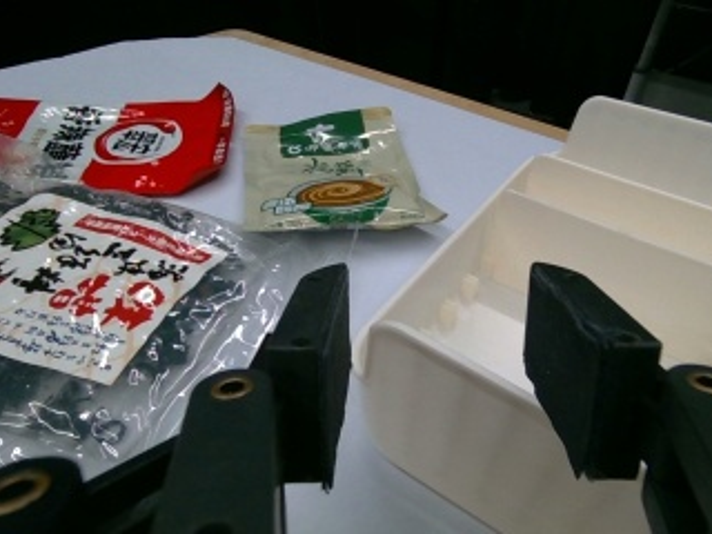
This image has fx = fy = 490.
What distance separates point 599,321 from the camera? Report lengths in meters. 0.073
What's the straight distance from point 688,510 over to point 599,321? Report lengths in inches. 1.1
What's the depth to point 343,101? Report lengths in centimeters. 49.2
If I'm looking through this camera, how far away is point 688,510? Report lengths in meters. 0.058
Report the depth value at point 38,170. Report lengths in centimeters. 35.5
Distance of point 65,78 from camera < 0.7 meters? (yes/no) yes
